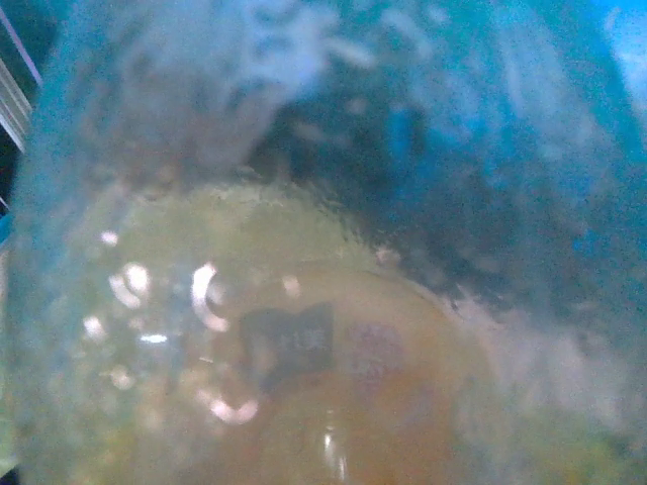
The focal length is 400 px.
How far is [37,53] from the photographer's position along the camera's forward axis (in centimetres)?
55.8

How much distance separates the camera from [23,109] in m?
0.655

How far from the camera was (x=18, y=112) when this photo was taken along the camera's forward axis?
2.143 ft

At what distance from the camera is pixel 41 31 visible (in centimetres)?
52.4

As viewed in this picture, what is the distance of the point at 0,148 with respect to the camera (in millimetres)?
671

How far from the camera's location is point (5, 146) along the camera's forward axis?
2.212 ft

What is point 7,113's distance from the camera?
645mm
